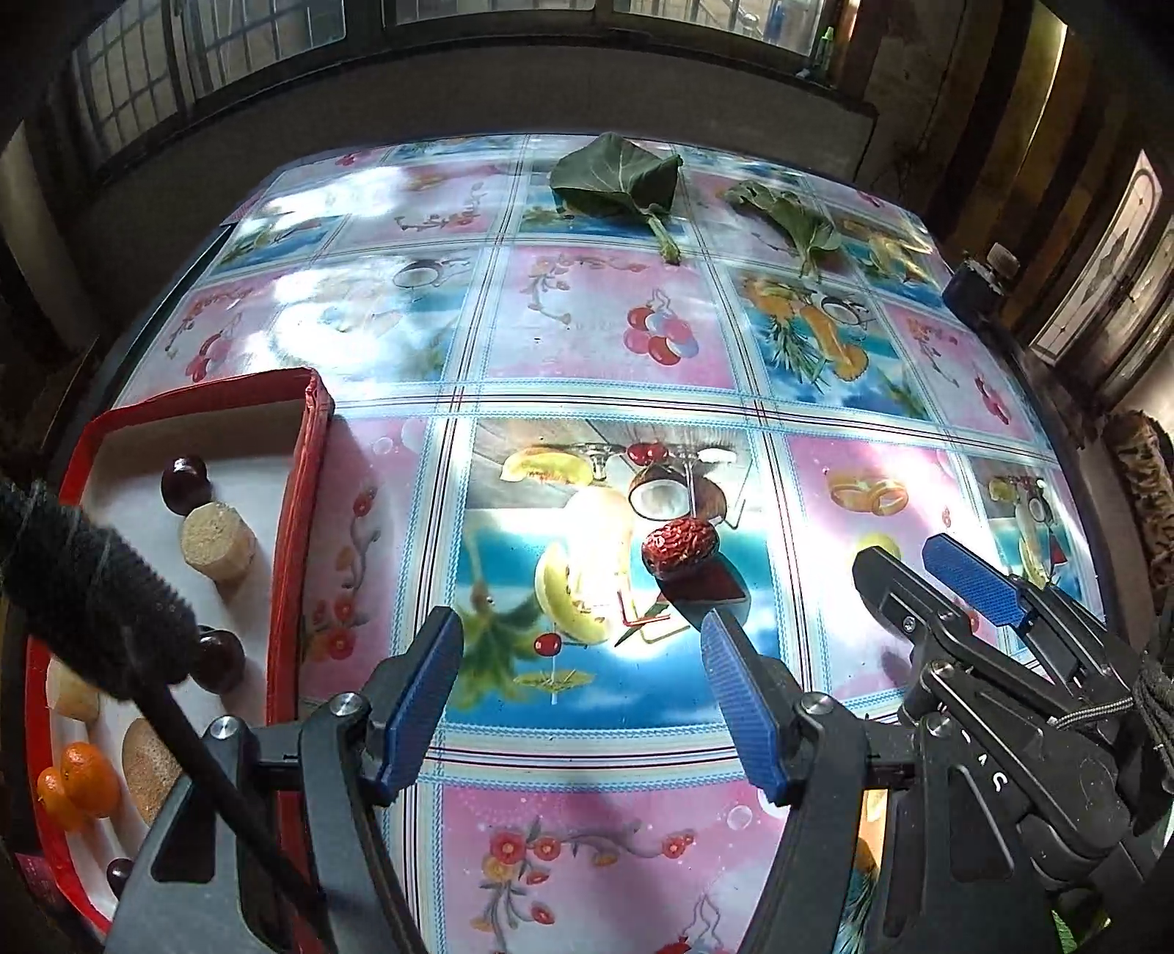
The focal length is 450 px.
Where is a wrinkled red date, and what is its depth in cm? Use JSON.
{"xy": [679, 544], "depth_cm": 15.3}
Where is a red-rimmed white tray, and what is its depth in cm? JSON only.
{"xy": [258, 428], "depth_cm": 18.0}
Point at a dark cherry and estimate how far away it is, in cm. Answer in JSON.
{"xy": [218, 671], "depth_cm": 11.5}
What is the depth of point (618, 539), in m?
0.17
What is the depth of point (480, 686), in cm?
14.3
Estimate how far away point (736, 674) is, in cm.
9.1
